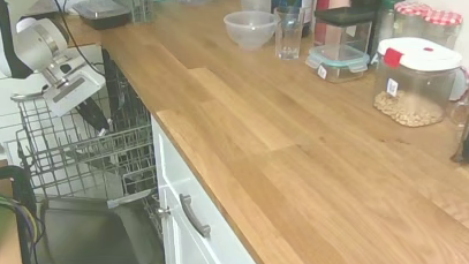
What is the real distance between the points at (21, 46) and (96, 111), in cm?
26.8
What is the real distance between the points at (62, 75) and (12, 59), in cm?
15.7
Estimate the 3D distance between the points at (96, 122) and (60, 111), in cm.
10.8
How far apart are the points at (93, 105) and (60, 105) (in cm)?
9.7
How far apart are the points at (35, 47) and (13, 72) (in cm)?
7.7
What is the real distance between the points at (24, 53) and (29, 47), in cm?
1.8
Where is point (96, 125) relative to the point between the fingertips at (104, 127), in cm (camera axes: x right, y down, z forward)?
-1.9, -0.7, -1.1
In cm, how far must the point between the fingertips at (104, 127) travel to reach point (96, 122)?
2.6
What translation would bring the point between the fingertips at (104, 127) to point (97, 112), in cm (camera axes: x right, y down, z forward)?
-1.4, -4.2, -2.0
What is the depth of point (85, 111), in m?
1.251
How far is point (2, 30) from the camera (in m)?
0.976
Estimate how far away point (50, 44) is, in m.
1.099
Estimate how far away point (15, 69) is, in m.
1.058
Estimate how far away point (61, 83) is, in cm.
122.4
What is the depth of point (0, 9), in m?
0.936
